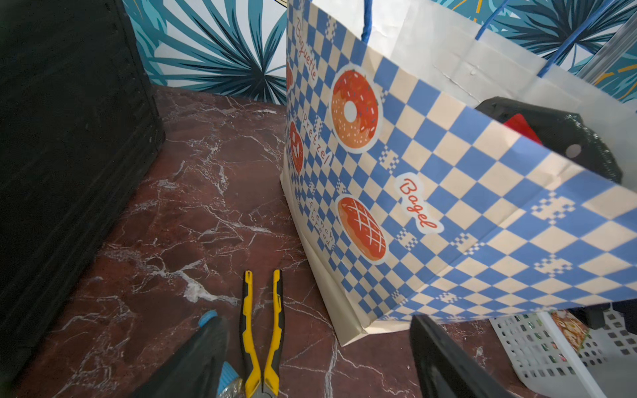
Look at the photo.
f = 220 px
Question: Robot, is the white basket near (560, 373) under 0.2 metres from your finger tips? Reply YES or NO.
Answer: NO

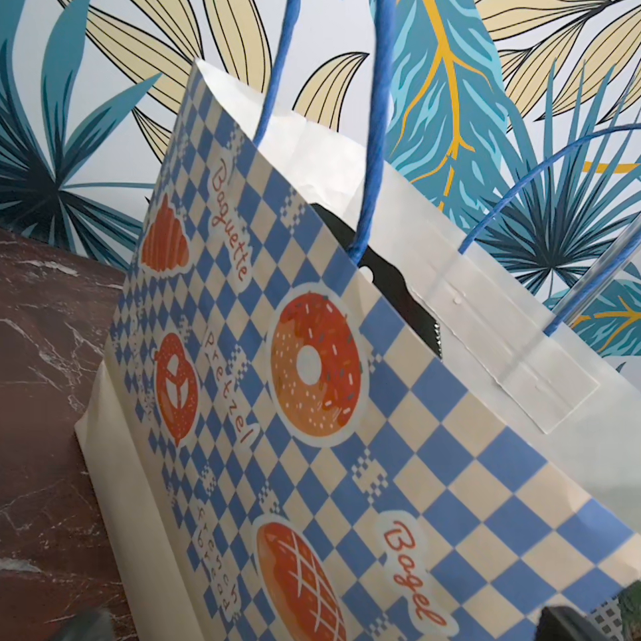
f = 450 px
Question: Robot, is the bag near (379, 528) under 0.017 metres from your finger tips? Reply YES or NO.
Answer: NO

